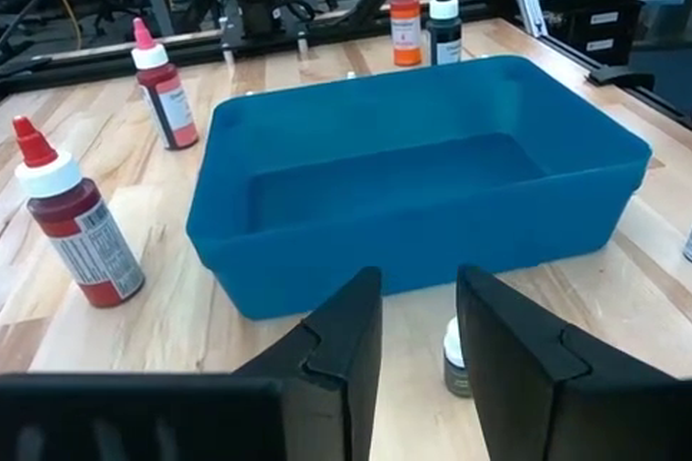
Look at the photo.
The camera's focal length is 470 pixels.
**Which half of the frame is the worse place to drop a tool that must not touch the red bottle near [66, 205], right or left?**
left

**Coming at the cap near [47, 173] from the side opposite the gripper: is that from the right or left in the image?**
left

